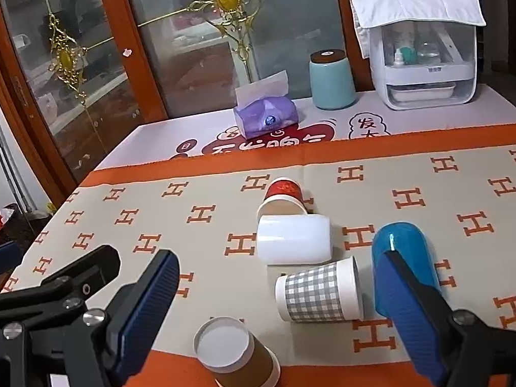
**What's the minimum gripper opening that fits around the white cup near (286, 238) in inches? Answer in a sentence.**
To fit around the white cup near (286, 238), the fingers should spread 2.5 inches.

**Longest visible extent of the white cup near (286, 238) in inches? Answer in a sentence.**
The estimate for the length of the white cup near (286, 238) is 3.6 inches.

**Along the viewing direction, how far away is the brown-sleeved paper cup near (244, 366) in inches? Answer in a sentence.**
From the lens, the brown-sleeved paper cup near (244, 366) is about 8.9 inches away.

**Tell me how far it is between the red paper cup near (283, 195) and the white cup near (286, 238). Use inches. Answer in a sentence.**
The actual distance between the red paper cup near (283, 195) and the white cup near (286, 238) is close to 2.5 inches.

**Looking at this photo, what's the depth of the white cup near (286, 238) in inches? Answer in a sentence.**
The scene depth at the white cup near (286, 238) is 14.7 inches.

